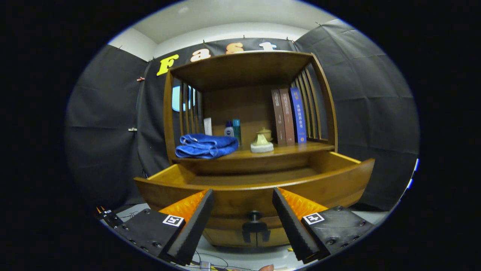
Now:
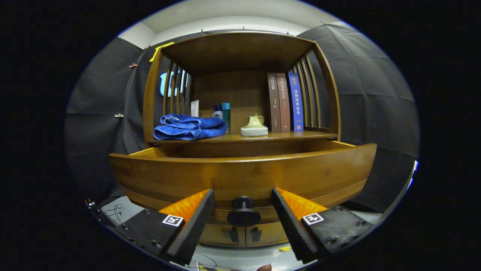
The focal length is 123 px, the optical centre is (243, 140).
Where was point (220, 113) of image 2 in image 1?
[231, 129]
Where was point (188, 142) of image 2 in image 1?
[208, 160]
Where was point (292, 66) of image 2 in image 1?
[294, 78]
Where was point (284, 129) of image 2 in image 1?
[289, 142]
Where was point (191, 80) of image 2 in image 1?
[202, 97]
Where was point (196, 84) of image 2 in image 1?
[206, 100]
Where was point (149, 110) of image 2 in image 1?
[170, 131]
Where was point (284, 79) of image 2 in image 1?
[287, 95]
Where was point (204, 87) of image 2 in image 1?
[215, 104]
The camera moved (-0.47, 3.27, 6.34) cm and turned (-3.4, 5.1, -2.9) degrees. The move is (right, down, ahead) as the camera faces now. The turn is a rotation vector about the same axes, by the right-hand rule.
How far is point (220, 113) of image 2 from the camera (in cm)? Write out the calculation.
Same point in image 1: (231, 129)
Lens distortion: too large to triangulate
Depth by eye ≈ 53.9 cm
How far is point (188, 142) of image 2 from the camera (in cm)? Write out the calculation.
Same point in image 1: (208, 160)
Lens distortion: small
With the camera's turn undone = (208, 160) rotated by (3.4, -5.1, 2.9) degrees = (195, 151)
Disparity in y = 151 - 142 = 9 px, too small to triangulate
Depth by eye ≈ 26.8 cm
